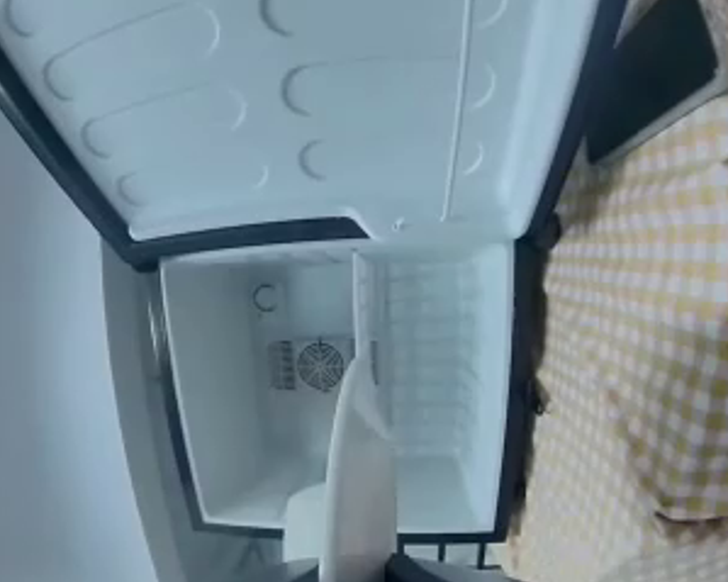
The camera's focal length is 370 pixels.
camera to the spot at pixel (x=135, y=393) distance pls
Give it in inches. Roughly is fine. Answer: 59 inches
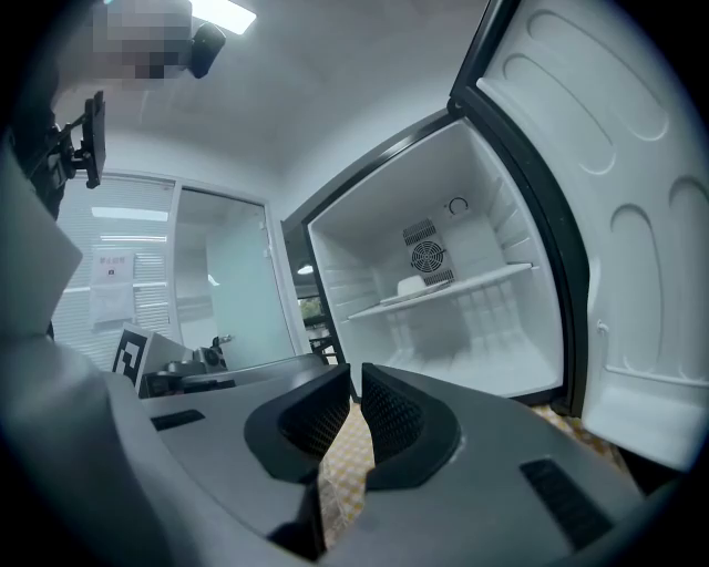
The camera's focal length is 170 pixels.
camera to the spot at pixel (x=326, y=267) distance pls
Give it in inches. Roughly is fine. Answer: 15 inches
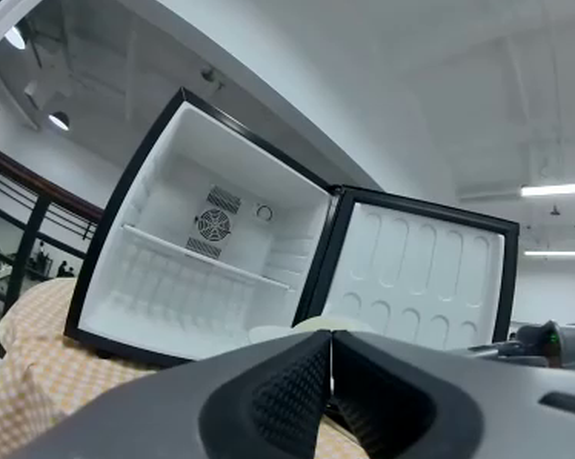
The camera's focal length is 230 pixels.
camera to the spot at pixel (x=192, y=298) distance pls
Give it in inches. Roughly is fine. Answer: 23 inches
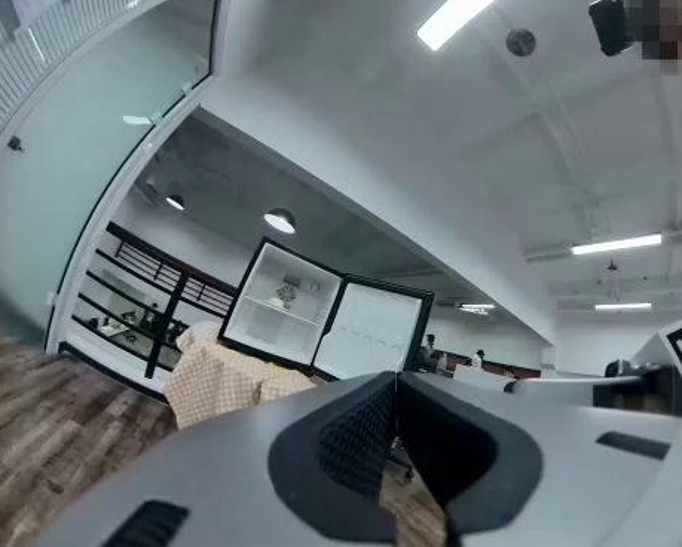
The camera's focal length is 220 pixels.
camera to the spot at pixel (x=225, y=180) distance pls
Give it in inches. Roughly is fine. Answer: 146 inches
